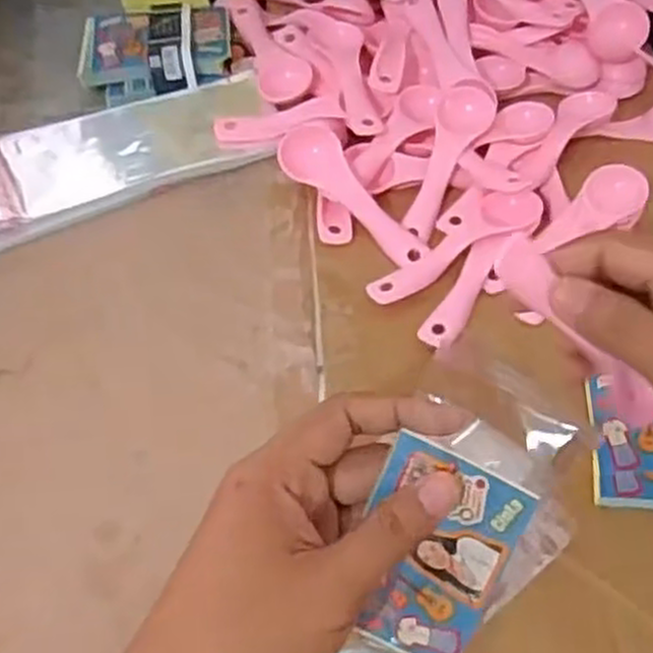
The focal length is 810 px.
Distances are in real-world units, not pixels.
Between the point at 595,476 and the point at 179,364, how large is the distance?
0.219 m

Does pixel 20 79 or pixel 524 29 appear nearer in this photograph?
pixel 524 29

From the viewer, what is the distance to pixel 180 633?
27.9 centimetres

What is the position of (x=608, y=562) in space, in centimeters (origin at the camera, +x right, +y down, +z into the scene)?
(13.0, 10.9, 35.6)

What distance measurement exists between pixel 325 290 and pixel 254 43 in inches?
8.54

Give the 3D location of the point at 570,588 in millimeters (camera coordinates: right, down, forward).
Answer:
(111, 119, 352)

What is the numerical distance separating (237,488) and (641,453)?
0.201 metres

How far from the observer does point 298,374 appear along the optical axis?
0.425 metres

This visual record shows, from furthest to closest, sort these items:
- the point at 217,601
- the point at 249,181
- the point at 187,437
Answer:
1. the point at 249,181
2. the point at 187,437
3. the point at 217,601

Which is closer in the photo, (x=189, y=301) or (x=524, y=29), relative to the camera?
(x=189, y=301)

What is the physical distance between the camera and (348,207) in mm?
476

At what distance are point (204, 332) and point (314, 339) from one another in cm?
5.8

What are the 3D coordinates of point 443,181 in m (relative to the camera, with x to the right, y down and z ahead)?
(0.071, -0.087, 0.478)

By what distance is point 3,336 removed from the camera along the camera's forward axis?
450 millimetres

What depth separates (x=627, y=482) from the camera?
1.216 feet

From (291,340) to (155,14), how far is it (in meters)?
0.273

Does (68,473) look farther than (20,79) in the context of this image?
No

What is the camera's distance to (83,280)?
0.463 metres

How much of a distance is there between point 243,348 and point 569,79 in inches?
11.42

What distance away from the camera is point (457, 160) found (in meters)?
0.479

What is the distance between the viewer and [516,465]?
383 millimetres

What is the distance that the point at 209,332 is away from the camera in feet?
1.449

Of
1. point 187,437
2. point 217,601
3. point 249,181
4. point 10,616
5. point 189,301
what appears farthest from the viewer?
point 249,181
